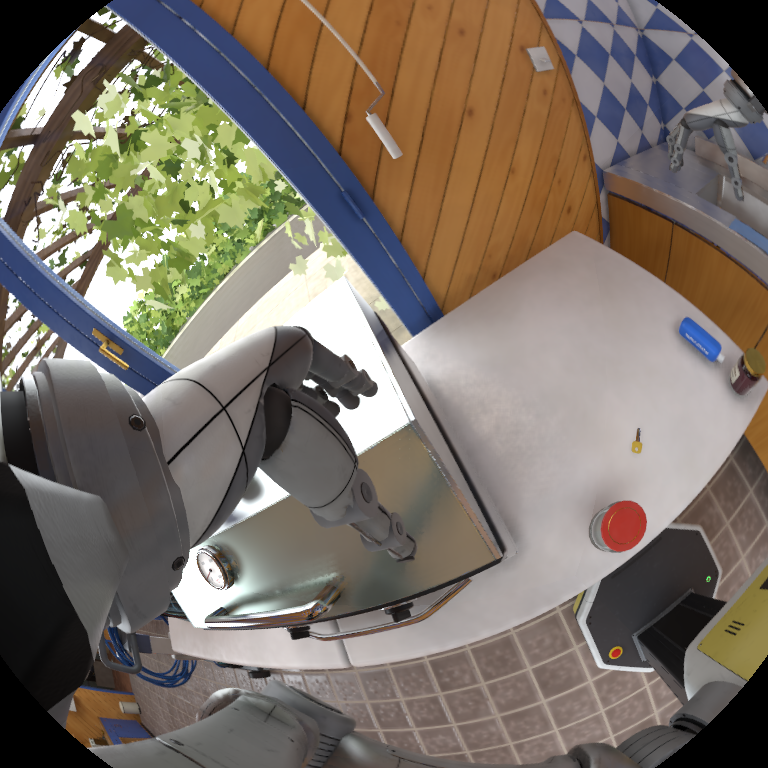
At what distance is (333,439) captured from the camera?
0.300 ft

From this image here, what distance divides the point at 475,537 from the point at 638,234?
1.179m

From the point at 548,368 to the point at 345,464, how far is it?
1.945ft

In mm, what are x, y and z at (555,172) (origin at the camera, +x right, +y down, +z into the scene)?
(534, -659, 593)

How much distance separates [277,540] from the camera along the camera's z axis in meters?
0.291

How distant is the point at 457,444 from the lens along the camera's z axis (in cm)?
46.1

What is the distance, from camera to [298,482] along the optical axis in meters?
0.086

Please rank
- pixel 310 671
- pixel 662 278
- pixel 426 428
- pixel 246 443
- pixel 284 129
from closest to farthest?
pixel 246 443, pixel 426 428, pixel 284 129, pixel 662 278, pixel 310 671

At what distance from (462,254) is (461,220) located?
105 millimetres

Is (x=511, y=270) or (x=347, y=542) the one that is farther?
(x=511, y=270)

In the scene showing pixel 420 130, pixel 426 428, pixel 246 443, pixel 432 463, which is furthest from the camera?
pixel 420 130

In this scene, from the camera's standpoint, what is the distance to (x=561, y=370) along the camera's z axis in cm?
53.1

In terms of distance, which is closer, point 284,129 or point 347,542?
point 347,542

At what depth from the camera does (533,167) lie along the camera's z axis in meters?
0.575

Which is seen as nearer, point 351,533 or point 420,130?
point 351,533

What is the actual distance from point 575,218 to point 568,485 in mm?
902

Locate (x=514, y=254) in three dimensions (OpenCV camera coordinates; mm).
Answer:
(421, -417, 781)

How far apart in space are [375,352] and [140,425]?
29.7cm

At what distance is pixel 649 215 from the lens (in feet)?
1.746

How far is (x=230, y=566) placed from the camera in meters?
0.310

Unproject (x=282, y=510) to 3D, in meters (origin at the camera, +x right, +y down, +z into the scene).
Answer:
(-0.117, 0.146, 0.291)

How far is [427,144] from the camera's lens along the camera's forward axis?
0.495m

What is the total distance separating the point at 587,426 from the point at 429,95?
798mm
